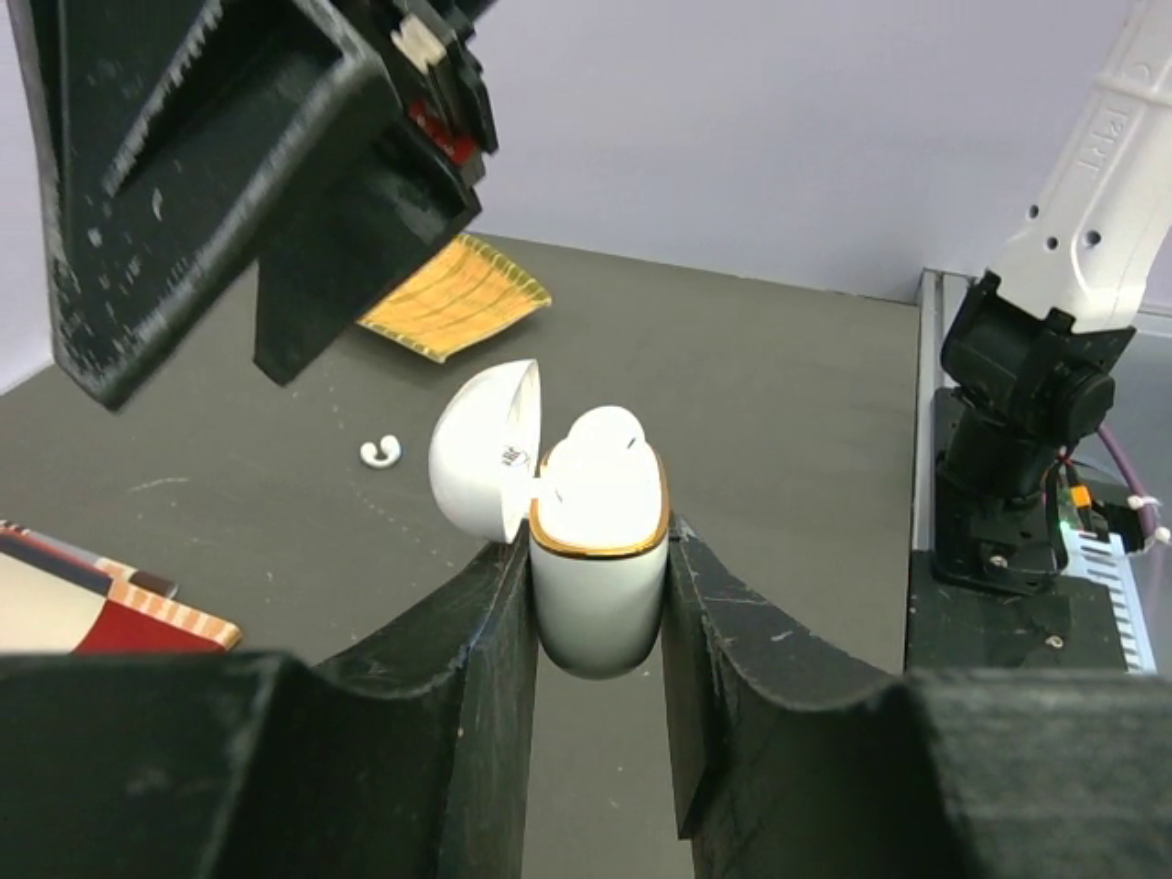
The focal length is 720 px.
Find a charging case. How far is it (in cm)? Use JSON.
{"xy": [596, 504], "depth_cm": 11.0}
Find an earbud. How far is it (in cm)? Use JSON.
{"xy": [379, 456], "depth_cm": 52.2}
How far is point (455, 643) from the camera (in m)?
0.083
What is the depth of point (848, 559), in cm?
45.3
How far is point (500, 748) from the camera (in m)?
0.085
